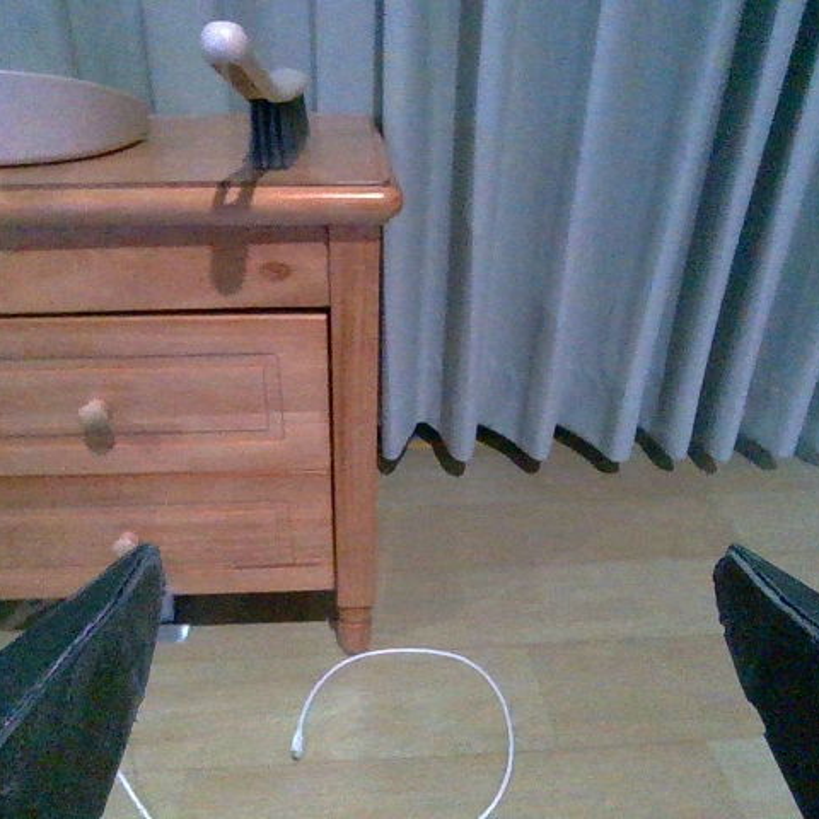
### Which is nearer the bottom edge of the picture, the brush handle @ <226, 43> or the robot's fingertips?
the robot's fingertips

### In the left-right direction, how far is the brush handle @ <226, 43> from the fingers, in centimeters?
10.7 centimeters to the left

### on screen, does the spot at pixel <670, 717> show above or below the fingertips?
below

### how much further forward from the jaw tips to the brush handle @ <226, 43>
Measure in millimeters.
419 millimeters

